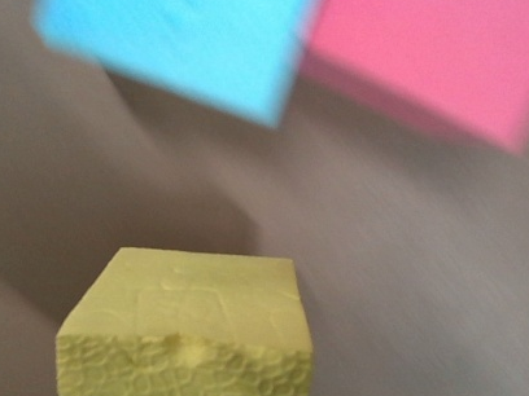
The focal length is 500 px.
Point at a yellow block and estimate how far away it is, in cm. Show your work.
Pixel: (186, 346)
Edges: (58, 394), (307, 394)
Size in the image = 307 - 58 = 249 px
Actual size ≈ 5.9 cm
Depth = focal length * actual size / size in the image = 500 * 5.9 / 249 = 11.8 cm
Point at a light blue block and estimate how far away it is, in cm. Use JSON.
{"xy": [188, 5], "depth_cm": 11.4}
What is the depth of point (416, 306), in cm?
19.8
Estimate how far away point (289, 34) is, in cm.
11.5
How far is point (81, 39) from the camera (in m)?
0.116
